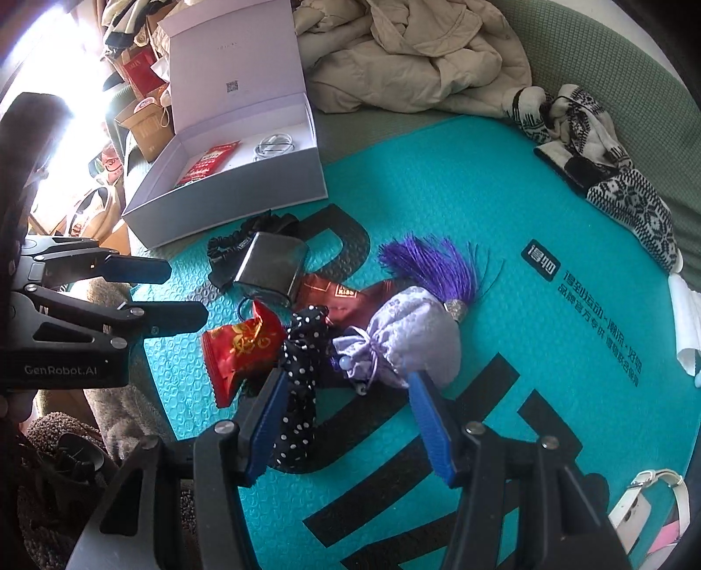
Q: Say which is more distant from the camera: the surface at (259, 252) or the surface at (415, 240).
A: The surface at (415, 240).
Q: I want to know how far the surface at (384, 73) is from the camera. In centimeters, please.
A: 32.6 cm.
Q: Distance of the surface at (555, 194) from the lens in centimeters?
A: 25.7 cm.
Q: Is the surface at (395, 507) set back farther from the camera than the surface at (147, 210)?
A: Nope.
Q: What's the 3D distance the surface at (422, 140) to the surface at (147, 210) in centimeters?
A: 35.2 cm.
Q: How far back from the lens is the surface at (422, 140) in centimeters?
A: 31.5 cm.
